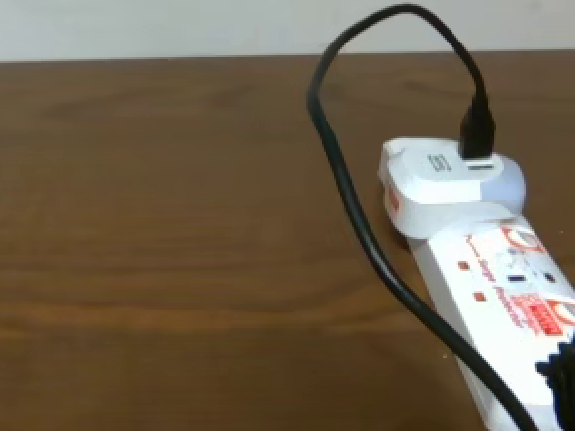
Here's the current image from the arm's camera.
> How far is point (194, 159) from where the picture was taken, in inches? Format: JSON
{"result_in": 17.6}
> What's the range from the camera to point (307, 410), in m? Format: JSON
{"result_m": 0.290}
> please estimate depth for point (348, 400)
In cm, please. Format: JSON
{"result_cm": 29.5}
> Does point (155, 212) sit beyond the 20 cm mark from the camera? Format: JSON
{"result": true}
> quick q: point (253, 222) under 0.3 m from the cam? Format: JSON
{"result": false}
